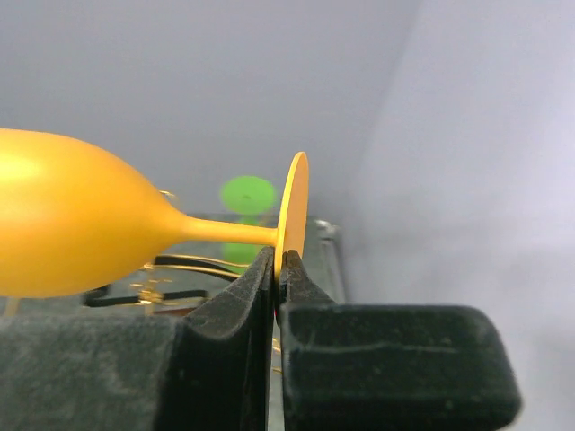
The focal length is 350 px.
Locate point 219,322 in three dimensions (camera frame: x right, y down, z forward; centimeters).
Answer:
(-1.6, 2.3, 7.4)

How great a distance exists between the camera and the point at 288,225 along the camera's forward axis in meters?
0.15

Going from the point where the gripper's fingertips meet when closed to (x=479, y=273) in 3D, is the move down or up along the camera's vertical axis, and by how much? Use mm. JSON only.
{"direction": "down", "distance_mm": 44}

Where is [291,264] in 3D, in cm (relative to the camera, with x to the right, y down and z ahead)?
(-0.1, 1.8, 12.0)

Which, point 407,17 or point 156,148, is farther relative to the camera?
point 156,148

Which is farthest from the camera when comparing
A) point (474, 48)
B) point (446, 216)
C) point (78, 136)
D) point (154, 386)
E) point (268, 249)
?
point (78, 136)

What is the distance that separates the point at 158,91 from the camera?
55.0 centimetres

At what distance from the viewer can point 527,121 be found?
0.30 meters

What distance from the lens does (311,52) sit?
1.699 ft

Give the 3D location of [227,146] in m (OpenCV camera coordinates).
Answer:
(-0.122, -0.122, 0.650)

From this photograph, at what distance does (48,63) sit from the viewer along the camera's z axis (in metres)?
0.50

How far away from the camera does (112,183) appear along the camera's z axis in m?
0.15

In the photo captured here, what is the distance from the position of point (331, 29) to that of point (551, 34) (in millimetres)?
289

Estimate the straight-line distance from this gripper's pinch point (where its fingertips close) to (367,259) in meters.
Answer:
0.52

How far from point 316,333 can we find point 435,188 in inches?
17.26

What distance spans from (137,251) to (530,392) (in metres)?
0.33

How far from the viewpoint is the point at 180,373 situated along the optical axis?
0.100ft

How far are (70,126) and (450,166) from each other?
58.9cm

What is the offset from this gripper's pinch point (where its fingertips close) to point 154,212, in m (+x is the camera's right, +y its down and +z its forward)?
(-0.058, -0.017, 0.006)

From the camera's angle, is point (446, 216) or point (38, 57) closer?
point (446, 216)

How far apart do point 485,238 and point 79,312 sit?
0.64 meters

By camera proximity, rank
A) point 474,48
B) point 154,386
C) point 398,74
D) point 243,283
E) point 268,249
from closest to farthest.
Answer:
point 154,386 → point 243,283 → point 268,249 → point 474,48 → point 398,74

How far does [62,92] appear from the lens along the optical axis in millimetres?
535

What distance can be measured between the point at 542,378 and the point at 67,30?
65.5cm

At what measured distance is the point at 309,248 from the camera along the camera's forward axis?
768 millimetres

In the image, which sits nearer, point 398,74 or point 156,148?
point 398,74

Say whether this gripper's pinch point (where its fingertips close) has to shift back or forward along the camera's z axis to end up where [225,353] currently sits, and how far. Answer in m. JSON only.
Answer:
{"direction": "back", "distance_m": 0.106}
